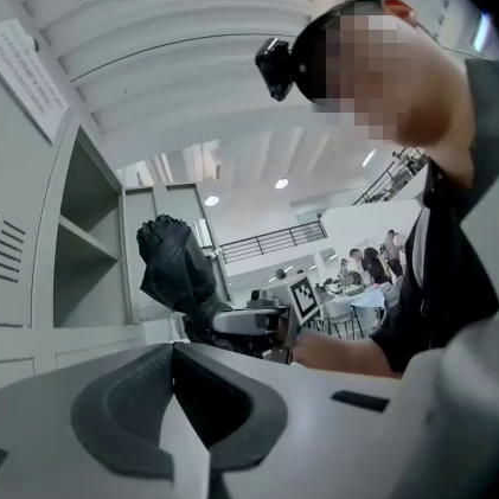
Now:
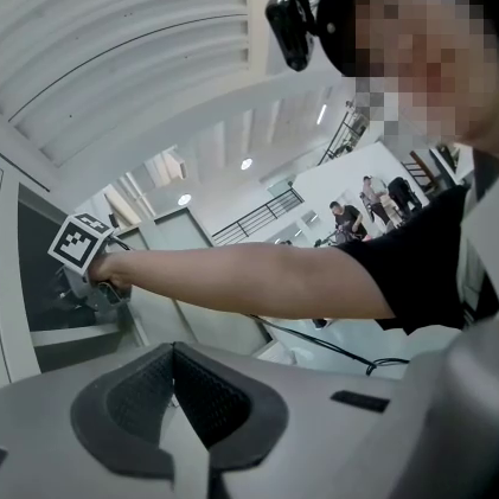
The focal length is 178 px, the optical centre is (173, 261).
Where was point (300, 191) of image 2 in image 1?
[326, 226]
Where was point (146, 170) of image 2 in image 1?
[182, 159]
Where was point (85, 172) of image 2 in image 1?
[126, 143]
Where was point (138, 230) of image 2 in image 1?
[151, 190]
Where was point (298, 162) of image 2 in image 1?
[332, 198]
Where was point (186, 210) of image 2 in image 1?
[195, 189]
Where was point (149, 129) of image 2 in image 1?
[192, 121]
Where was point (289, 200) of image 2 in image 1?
[313, 232]
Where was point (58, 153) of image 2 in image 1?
[107, 121]
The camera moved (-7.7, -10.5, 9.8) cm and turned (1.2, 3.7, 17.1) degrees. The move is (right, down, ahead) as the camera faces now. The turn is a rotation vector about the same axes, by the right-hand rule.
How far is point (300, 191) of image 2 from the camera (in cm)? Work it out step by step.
In image 1: (326, 226)
Lens distortion: too large to triangulate
Depth by eye ≈ 619.3 cm
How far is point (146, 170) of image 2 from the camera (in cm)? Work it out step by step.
In image 1: (182, 159)
Lens distortion: too large to triangulate
Depth by eye ≈ 419.8 cm
